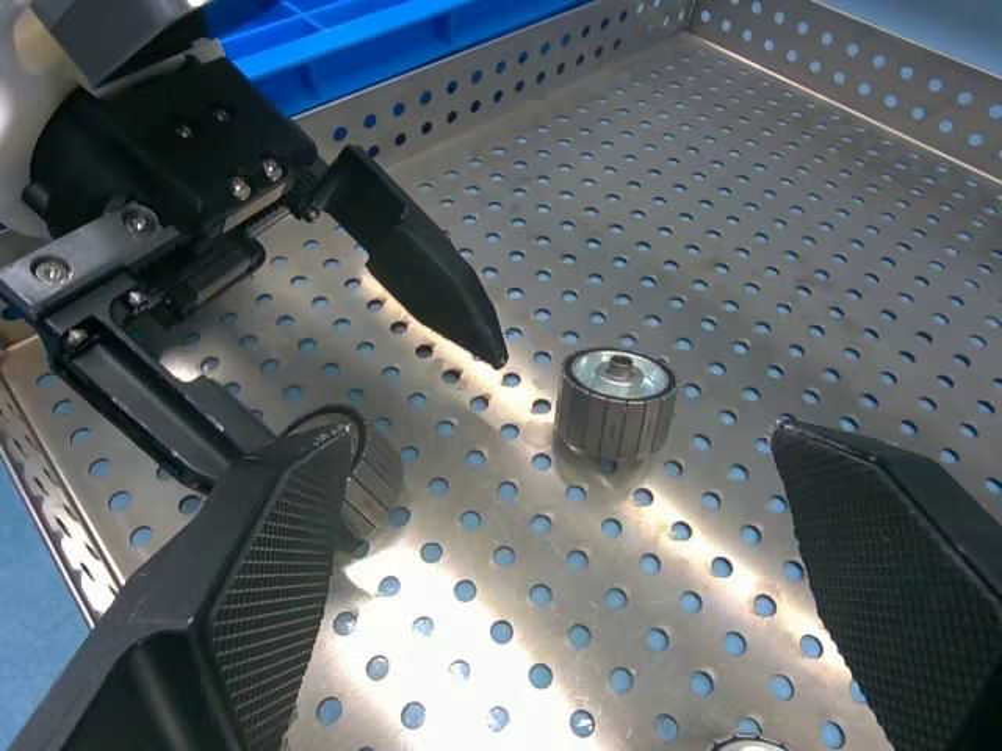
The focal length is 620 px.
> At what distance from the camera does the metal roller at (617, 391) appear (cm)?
19.4 cm
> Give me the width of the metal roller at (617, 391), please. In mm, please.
36 mm
